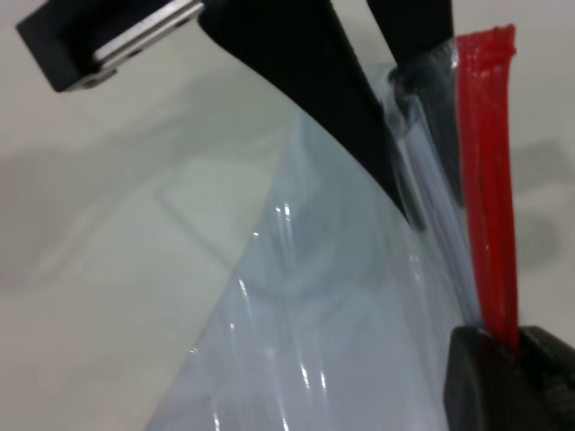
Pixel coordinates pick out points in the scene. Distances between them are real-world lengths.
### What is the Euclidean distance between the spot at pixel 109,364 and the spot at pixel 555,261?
About 9.5 inches

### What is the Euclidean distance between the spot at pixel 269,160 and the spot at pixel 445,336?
About 5.8 inches

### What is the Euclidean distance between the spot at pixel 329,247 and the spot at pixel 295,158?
About 2.5 inches

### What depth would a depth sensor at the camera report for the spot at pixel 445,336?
About 10.2 inches

